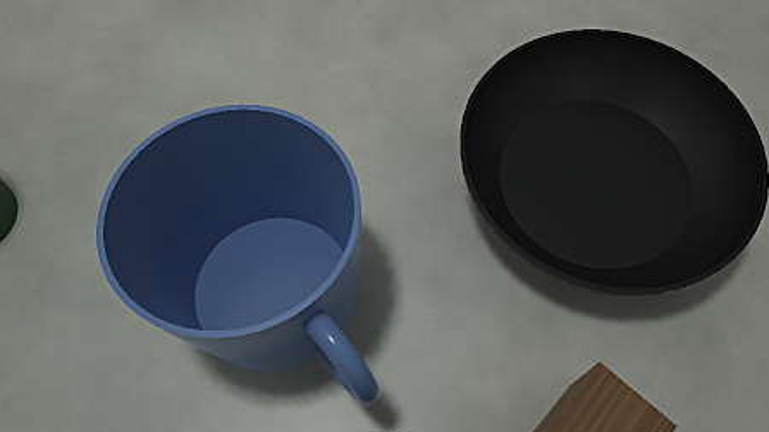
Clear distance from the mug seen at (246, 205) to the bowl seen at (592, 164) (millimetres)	58 mm
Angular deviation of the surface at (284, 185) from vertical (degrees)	5 degrees
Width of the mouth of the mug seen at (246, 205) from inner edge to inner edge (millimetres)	94 mm
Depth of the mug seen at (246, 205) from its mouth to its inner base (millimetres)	86 mm
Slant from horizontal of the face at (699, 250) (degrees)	46 degrees
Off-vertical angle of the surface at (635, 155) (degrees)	90 degrees
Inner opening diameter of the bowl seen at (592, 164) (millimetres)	150 mm
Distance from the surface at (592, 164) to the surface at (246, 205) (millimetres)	187 mm
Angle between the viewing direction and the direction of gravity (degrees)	27 degrees
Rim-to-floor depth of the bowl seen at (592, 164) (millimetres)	31 mm
